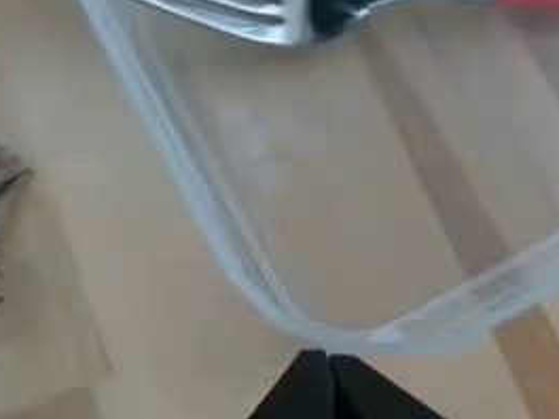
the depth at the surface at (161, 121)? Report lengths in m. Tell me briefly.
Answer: Maybe 0.188 metres.
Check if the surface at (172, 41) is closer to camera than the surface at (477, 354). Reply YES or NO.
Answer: NO
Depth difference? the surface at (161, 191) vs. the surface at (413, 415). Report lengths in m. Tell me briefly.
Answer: Around 0.102 metres deeper.
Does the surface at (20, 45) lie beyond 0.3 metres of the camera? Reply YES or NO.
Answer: NO
